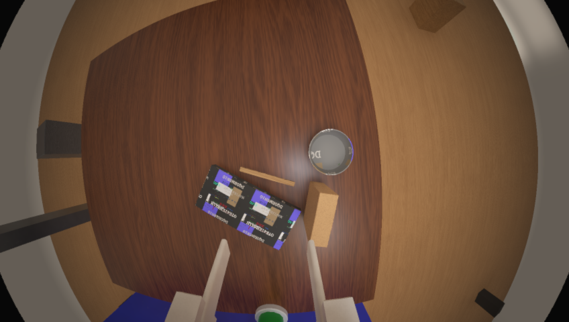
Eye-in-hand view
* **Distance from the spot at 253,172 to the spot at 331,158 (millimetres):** 162 millimeters
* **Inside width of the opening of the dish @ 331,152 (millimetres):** 86 millimeters
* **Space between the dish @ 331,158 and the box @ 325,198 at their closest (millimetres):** 21 millimeters
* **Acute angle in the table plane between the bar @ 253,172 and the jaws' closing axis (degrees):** 16°
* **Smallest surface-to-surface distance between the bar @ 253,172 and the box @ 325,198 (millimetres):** 31 millimeters
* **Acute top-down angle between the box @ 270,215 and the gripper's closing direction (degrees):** 27°
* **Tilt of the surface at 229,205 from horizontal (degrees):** 0°
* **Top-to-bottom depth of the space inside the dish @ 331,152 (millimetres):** 29 millimeters
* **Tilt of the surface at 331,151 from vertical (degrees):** 90°
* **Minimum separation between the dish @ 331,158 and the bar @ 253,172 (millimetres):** 50 millimeters
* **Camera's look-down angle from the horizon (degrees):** 88°
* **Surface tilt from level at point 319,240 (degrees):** 0°
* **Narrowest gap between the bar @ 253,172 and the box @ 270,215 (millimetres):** 14 millimeters
